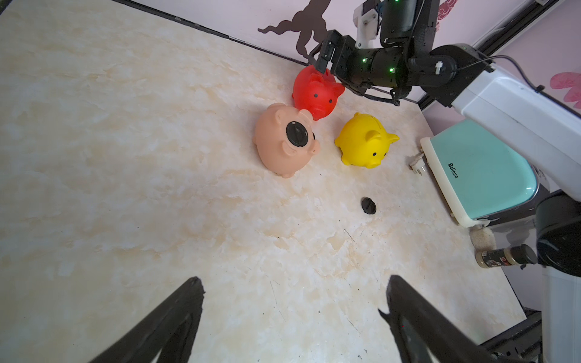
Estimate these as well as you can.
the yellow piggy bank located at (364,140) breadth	4.3 inches
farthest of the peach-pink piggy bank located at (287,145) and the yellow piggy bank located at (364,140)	the yellow piggy bank
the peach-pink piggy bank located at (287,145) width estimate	4.4 inches
